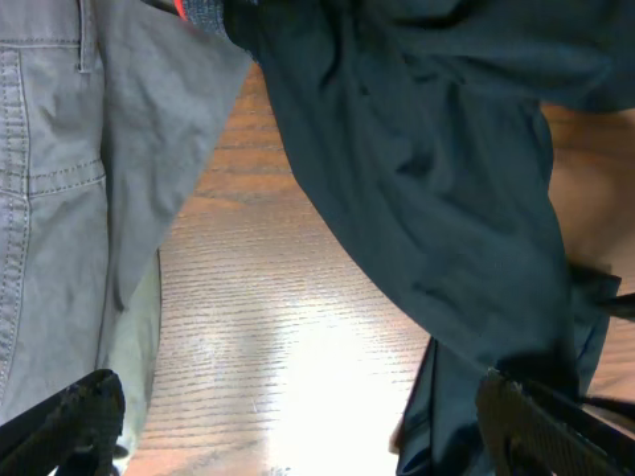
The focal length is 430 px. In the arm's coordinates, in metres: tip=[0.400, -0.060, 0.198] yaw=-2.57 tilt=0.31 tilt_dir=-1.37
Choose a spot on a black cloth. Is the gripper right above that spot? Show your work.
Black cloth: pixel (412, 81)
Going straight down, the gripper lands at: (266, 236)
Error right in the image ~ 0.094 m
Error up in the image ~ 0.104 m
Image right, in the arm's axes = (cos(yaw), sin(yaw)) = (cos(-2.57), sin(-2.57)) = (-0.841, -0.541)
Image up, in the arm's axes = (-sin(yaw), cos(yaw)) = (0.541, -0.841)
Move = error right * image right + error up * image up = 0.094 * (-0.841, -0.541) + 0.104 * (0.541, -0.841) = (-0.023, -0.138) m
New position = tip + move = (0.400, -0.060) + (-0.023, -0.138) = (0.377, -0.198) m
Length of the move = sqrt((-0.023)**2 + (-0.138)**2) = 0.140 m
Lined up (within 0.02 m)? 0.140 >= 0.02, so no
